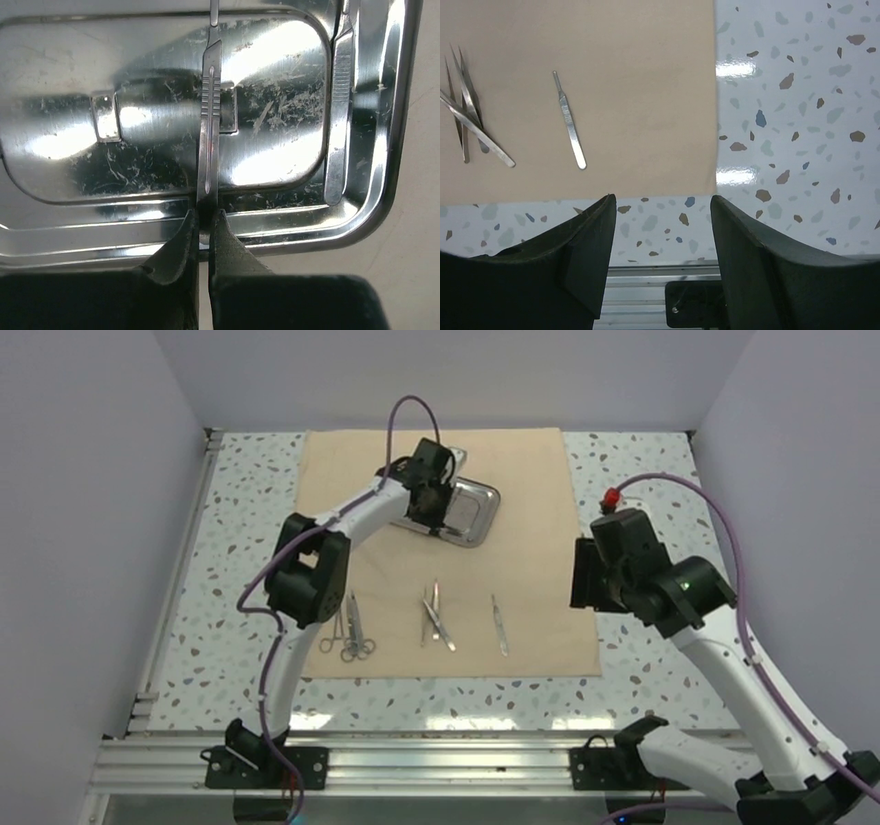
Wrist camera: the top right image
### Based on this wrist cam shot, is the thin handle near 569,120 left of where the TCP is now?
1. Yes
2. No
1. Yes

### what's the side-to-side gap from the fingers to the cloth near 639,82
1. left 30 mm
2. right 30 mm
1. left 30 mm

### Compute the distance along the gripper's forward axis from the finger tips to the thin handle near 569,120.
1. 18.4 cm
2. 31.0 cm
1. 18.4 cm

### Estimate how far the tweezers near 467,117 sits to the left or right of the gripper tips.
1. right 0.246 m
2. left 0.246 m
2. left 0.246 m

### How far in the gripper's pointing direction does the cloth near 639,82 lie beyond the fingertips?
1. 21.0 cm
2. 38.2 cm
1. 21.0 cm

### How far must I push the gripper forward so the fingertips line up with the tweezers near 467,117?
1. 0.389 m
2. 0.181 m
2. 0.181 m

